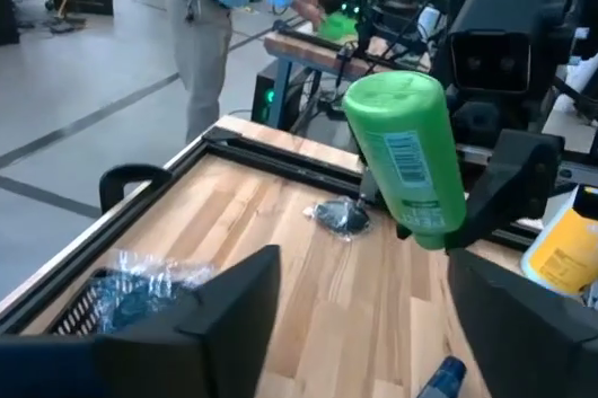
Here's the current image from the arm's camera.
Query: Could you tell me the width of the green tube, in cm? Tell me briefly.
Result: 3.3 centimeters wide.
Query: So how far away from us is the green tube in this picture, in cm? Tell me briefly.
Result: Roughly 12.5 centimeters.
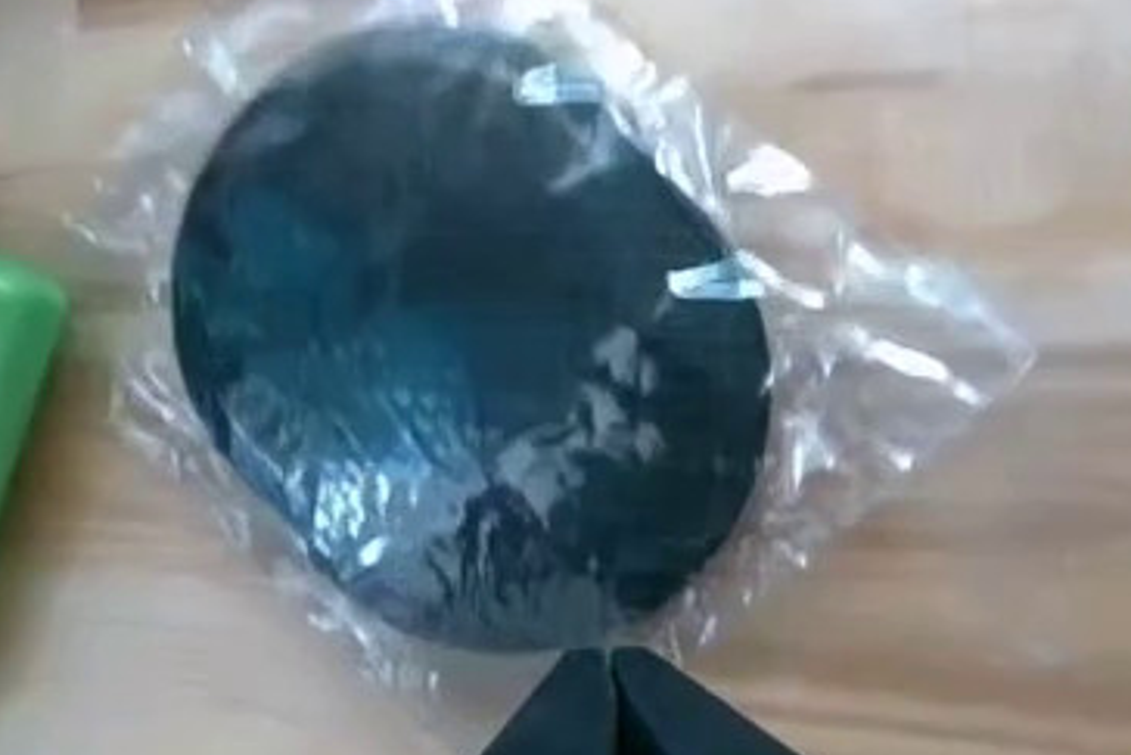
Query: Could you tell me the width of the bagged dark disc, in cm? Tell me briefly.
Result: 9.4 centimeters wide.
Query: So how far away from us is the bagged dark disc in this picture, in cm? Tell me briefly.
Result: Roughly 14.0 centimeters.
